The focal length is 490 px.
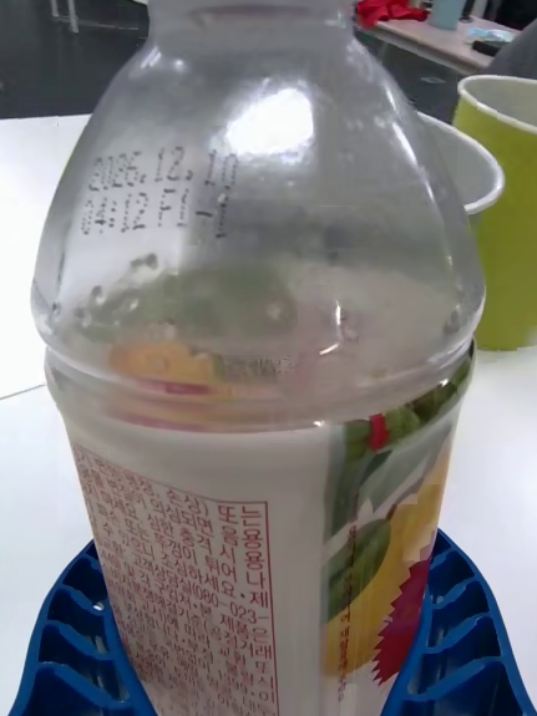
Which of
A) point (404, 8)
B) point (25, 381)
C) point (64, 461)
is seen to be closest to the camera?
point (64, 461)

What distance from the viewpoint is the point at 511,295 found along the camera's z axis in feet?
1.589

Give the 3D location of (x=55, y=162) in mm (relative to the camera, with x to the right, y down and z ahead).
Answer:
(-314, -289, 728)

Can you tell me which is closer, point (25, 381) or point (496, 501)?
point (496, 501)

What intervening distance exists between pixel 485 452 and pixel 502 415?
0.187 ft

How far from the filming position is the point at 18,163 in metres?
0.713

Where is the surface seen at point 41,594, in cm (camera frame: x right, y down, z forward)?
(-14.2, 14.9, 30.4)

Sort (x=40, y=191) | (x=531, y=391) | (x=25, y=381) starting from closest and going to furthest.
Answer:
(x=25, y=381) → (x=531, y=391) → (x=40, y=191)

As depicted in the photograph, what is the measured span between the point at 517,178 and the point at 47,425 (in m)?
0.440

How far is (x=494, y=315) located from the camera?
505 millimetres

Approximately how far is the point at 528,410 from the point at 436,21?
283.4 cm

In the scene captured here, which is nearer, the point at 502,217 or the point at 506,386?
the point at 502,217

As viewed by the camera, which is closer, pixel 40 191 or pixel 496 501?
pixel 496 501

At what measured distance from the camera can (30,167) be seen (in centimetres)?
70.8

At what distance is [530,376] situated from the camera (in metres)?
0.512

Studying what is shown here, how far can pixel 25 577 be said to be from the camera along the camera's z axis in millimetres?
311

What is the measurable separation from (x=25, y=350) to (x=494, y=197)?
15.78 inches

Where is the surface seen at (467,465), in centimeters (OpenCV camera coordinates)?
(17.3, 9.3, 41.8)

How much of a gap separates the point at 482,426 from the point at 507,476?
54 millimetres

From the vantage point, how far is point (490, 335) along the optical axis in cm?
52.3

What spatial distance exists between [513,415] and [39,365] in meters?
0.447

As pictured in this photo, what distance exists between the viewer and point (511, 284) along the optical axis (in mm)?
475

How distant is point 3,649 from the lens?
0.282 m
